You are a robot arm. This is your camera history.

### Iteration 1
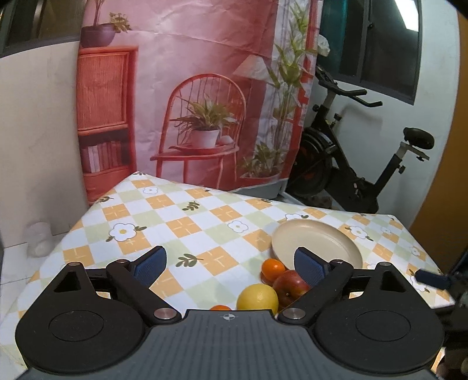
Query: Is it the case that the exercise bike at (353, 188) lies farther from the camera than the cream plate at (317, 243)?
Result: Yep.

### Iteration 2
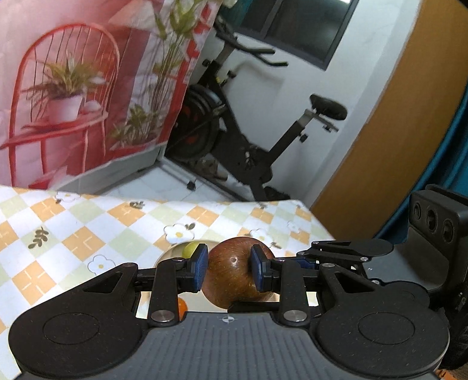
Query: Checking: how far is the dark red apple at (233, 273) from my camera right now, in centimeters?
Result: 14.8 centimetres.
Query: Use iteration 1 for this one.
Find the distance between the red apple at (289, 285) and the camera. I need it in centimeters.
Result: 27.7 centimetres.
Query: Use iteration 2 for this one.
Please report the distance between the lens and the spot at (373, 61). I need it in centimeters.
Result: 102.1 centimetres.
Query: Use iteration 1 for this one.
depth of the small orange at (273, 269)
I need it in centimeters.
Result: 33.4 centimetres.
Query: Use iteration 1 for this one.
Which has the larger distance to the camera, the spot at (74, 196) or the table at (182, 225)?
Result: The spot at (74, 196).
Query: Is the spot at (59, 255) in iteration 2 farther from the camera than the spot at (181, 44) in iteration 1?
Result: Nope.
